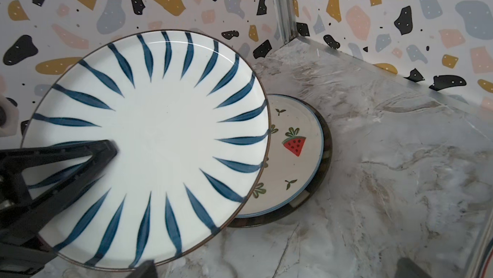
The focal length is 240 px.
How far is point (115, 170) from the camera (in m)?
0.201
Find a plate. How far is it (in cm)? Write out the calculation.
Pixel: (164, 92)
Opposite edges: (127, 37), (171, 259)
Size in pixels = √((171 − 127)² + (259 − 37)²) = 226 px
Actual size ≈ 20.0 cm
Depth = focal length × actual size ÷ size in pixels = 240 × 20.0 ÷ 226 = 21.2 cm
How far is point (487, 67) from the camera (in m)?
0.345
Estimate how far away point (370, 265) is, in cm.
25.2
